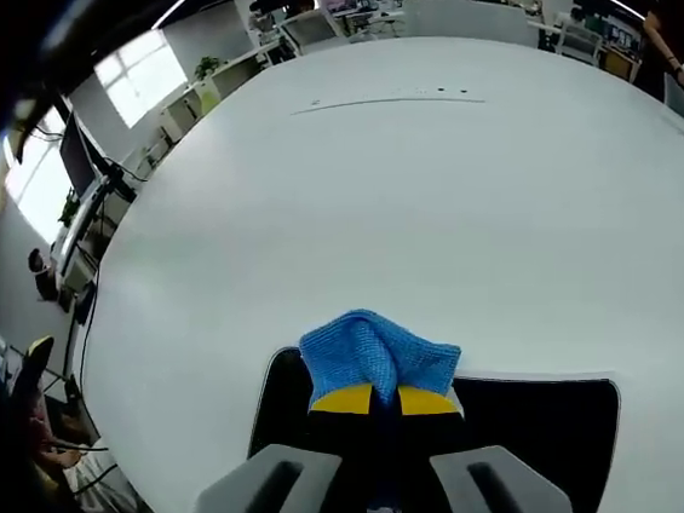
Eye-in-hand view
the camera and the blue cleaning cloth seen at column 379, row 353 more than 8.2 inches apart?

no

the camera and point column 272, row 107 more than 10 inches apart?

yes

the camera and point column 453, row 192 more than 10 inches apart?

no

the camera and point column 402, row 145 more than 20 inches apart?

no

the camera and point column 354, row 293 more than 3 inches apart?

yes

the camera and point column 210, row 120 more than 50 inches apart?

no

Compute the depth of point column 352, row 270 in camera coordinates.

Its depth is about 7 inches.

